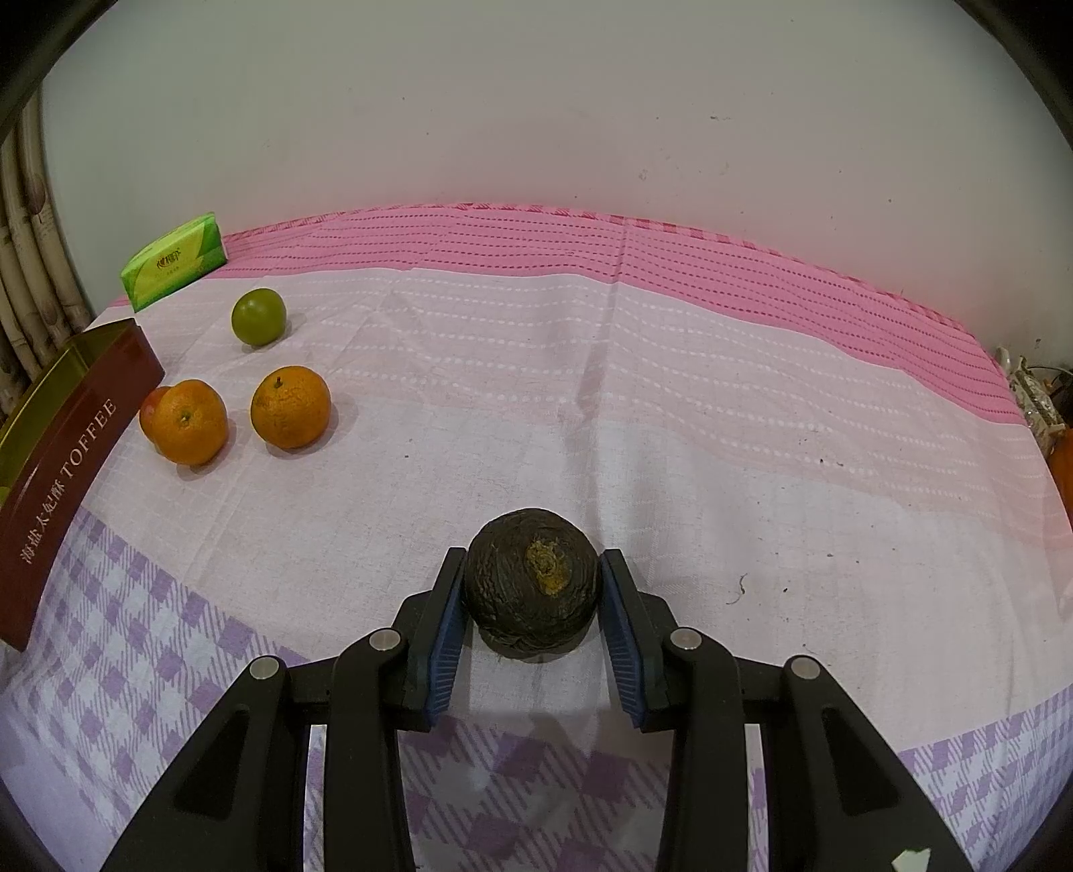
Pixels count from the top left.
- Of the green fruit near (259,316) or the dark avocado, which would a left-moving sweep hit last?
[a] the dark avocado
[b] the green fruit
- b
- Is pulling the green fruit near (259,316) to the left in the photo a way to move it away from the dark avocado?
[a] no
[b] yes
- b
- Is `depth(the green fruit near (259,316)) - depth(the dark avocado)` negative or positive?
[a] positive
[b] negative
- a
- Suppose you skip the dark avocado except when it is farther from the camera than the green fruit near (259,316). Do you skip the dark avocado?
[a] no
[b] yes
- b
